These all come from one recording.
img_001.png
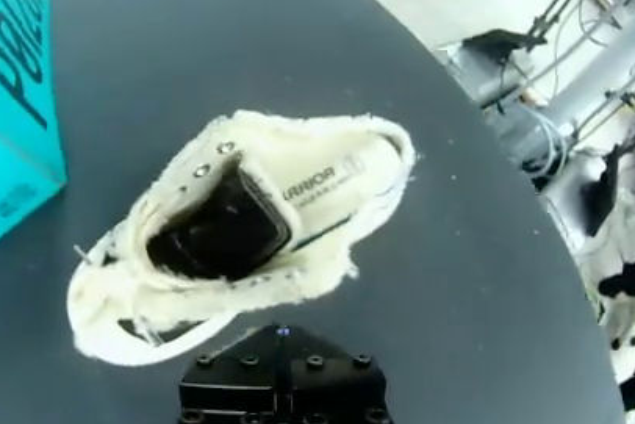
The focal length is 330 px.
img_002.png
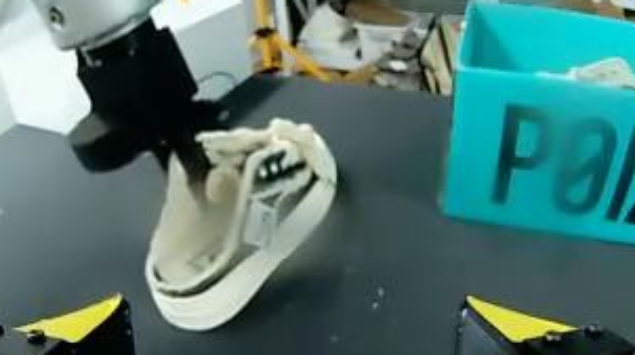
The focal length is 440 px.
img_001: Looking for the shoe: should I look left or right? left
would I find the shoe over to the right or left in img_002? left
